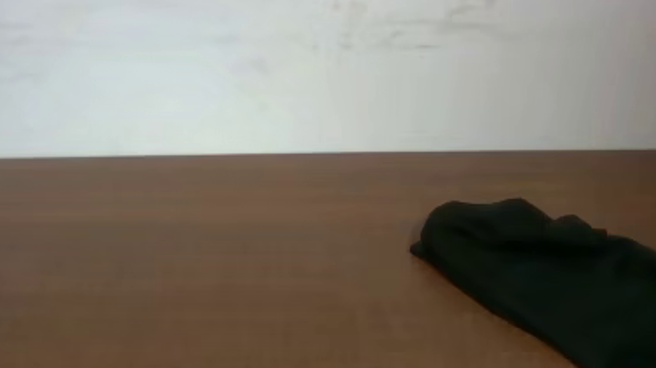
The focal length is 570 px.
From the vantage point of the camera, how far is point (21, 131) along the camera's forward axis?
626 mm

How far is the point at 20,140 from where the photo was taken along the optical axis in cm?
63.2

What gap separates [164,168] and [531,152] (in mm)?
398

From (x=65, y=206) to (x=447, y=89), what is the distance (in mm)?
403

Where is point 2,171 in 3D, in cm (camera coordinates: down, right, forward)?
(-1.4, -35.8, 60.8)

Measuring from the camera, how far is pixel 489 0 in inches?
22.41

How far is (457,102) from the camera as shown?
2.012ft

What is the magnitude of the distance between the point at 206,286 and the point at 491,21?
382mm

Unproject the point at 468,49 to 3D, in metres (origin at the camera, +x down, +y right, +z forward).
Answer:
(-0.136, 0.142, 0.589)

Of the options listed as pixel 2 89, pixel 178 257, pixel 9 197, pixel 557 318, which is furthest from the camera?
pixel 2 89

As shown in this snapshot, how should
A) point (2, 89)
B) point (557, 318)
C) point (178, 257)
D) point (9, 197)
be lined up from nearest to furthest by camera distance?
point (557, 318) → point (178, 257) → point (9, 197) → point (2, 89)

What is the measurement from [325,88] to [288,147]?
0.079m

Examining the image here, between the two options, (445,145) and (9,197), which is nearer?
(9,197)

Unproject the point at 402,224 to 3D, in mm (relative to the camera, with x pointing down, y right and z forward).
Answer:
(35, 64, 496)

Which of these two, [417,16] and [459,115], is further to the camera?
[459,115]

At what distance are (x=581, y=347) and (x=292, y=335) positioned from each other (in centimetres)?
17.8

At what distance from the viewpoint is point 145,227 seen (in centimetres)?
49.5

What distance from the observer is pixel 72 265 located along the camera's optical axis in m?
0.442

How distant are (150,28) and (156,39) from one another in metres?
0.011

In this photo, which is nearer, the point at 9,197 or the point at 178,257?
the point at 178,257

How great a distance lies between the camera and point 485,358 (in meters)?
0.344

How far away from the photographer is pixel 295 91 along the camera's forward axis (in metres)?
0.608

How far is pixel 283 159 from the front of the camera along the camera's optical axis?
0.620m
